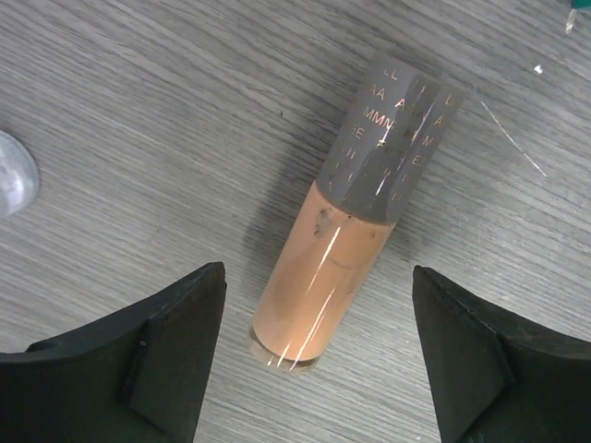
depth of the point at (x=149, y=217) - 0.169 metres
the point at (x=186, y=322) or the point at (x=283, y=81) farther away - the point at (x=283, y=81)
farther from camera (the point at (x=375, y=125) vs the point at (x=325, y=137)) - the point at (x=325, y=137)
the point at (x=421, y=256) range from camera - 0.157 metres
